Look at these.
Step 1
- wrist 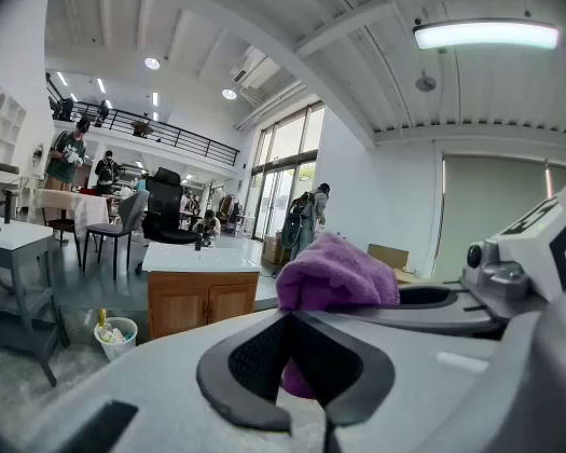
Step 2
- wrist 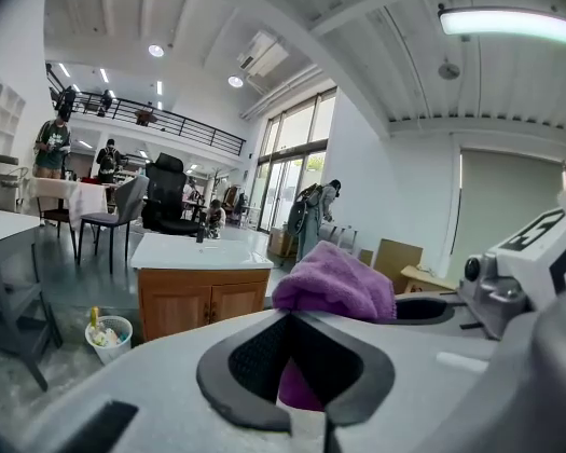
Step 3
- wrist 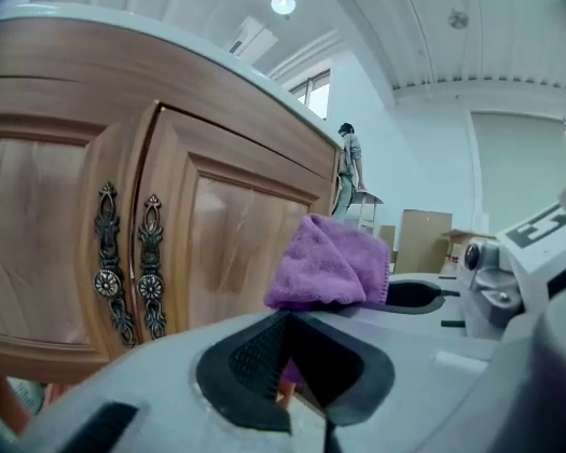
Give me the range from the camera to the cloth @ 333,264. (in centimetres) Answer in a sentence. Its depth is about 10 cm.
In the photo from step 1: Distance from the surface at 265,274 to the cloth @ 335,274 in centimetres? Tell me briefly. About 240 cm, straight-line.
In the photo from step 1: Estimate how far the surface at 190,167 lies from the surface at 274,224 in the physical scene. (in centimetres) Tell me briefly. Looks like 393 cm.
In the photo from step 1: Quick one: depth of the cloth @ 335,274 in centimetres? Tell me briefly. 10 cm, roughly.
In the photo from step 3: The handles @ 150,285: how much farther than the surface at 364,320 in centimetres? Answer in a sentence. The handles @ 150,285 are 4 cm farther back.
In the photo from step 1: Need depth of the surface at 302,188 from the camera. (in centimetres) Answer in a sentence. It's roughly 411 cm from the lens.
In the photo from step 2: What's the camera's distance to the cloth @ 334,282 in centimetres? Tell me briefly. Close to 10 cm.
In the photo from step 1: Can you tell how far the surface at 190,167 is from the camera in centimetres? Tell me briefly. Around 548 cm.
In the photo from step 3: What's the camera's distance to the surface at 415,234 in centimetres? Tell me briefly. Estimated at 170 cm.
